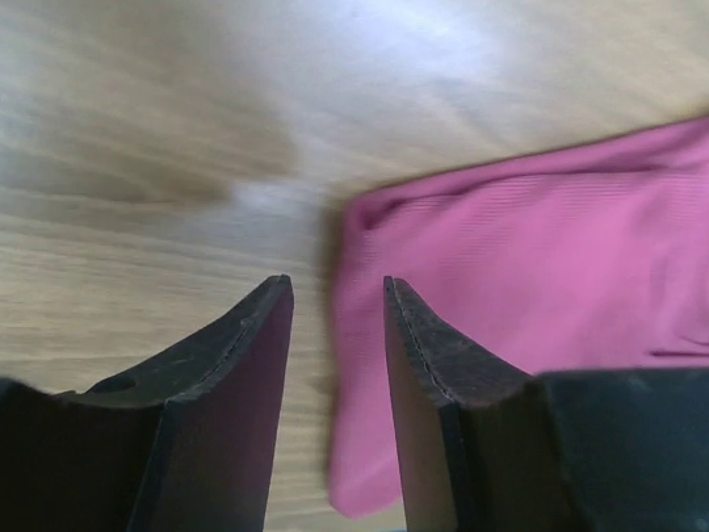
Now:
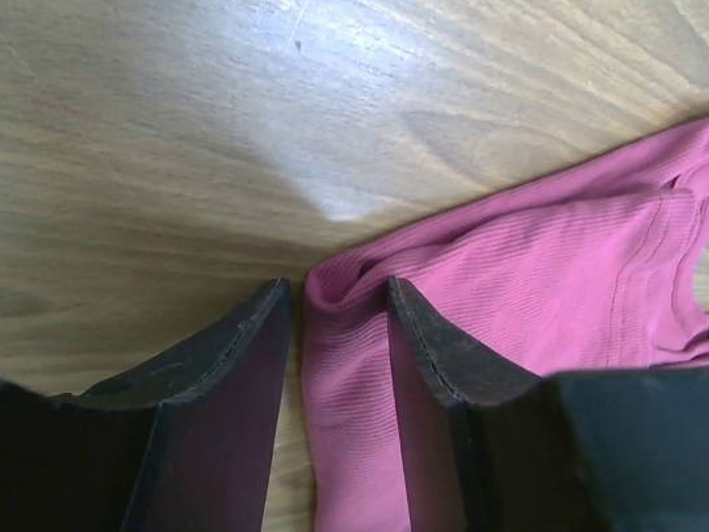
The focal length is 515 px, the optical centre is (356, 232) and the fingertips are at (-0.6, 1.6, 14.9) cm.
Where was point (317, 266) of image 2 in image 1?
[353, 199]
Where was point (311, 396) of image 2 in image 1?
[340, 307]
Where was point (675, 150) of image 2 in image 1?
[699, 138]
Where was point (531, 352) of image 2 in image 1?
[538, 304]
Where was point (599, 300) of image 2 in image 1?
[607, 266]
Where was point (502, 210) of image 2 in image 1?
[517, 172]
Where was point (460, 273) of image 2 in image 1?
[472, 219]
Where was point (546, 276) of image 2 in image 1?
[553, 234]
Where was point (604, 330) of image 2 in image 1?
[611, 296]
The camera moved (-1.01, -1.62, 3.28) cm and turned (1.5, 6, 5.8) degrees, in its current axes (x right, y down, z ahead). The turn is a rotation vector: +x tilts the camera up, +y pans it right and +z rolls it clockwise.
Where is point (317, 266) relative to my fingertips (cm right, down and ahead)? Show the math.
Same point in image 1: (353, 199)
Lens distortion: small
With the camera's turn undone = (353, 199) rotated by (-1.5, -6, -5.8) degrees = (296, 216)
Disparity in y = 216 - 266 = -50 px
Pixels from centre = 216 - 232 = -16 px
Depth = (focal length * move down - pixels from centre * move ahead) / disparity = (515 * (-1.62) - (-16) * 3.28) / (-50) = (-834.3 - (-52.48)) / (-50) = -781.82 / (-50) = 15.6 cm
Right of the camera = (x - centre x) * depth / focal length = (317 - 356) * 15.6 / 515 = -1.2 cm
Down from the camera = (y - centre y) * depth / focal length = (266 - 232) * 15.6 / 515 = 1.0 cm
Offset = (right, down, depth) - fingertips = (-1.2, 1.0, 15.6) - (-0.6, 1.6, 14.9) = (-0.6, -0.6, 0.7) cm
Would the fingertips close on that exact spot? maybe
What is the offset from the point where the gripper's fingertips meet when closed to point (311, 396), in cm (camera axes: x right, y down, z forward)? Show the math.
Same point in image 1: (340, 307)
Lens distortion: small
With the camera's turn undone = (340, 307) rotated by (-1.5, -6, -5.8) degrees = (294, 325)
Disparity in y = 325 - 396 = -71 px
Pixels from centre = 325 - 232 = 93 px
Depth = (focal length * move down - pixels from centre * move ahead) / disparity = (515 * (-1.62) - 93 * 3.28) / (-71) = (-834.3 - 305.04) / (-71) = -1139.34 / (-71) = 16.0 cm
Right of the camera = (x - centre x) * depth / focal length = (311 - 356) * 16.0 / 515 = -1.4 cm
Down from the camera = (y - centre y) * depth / focal length = (396 - 232) * 16.0 / 515 = 5.1 cm
Offset = (right, down, depth) - fingertips = (-1.4, 5.1, 16.0) - (-0.6, 1.6, 14.9) = (-0.8, 3.5, 1.1) cm
Would the fingertips close on that exact spot? no
